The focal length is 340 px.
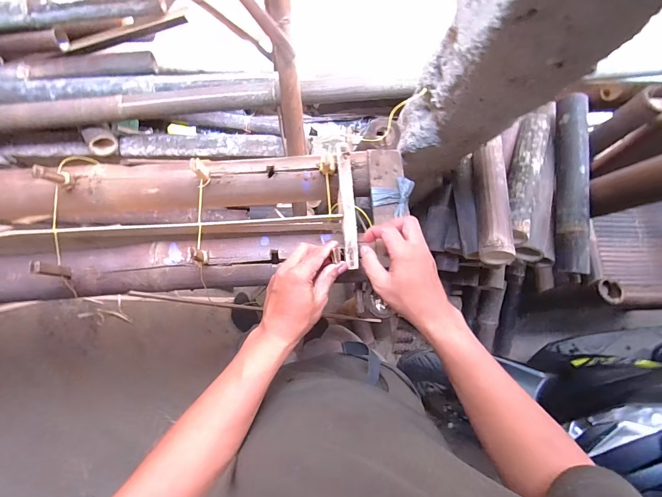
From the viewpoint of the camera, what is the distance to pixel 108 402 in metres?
1.46

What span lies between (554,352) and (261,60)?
60.71 inches

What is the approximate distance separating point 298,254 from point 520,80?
0.39m

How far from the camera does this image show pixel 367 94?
1.11 meters

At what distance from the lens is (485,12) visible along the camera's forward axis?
399mm

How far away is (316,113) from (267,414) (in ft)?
5.24

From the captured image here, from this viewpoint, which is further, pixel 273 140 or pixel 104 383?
pixel 104 383

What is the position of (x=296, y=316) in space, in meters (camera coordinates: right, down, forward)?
(-0.042, 0.083, 0.410)

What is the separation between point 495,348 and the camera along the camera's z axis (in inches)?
58.29

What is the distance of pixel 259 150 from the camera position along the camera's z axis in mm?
1138

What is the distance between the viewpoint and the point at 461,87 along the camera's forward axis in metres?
0.51

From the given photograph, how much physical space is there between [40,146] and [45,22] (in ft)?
1.16

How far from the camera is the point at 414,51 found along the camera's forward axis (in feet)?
3.48

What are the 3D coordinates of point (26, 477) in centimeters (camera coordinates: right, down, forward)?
(-125.8, 94.6, 139.9)

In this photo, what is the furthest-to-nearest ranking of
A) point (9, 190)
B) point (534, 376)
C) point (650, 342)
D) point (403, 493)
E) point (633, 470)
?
point (650, 342)
point (534, 376)
point (633, 470)
point (9, 190)
point (403, 493)

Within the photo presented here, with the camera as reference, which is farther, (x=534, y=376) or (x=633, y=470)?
(x=534, y=376)

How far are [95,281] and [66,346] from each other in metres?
1.22

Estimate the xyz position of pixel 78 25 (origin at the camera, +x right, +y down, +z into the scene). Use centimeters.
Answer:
(-76.0, -67.0, 101.9)

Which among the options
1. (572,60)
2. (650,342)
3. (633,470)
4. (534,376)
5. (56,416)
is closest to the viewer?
(572,60)

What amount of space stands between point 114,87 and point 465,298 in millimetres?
1450

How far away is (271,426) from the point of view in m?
0.36

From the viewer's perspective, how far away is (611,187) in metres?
0.77
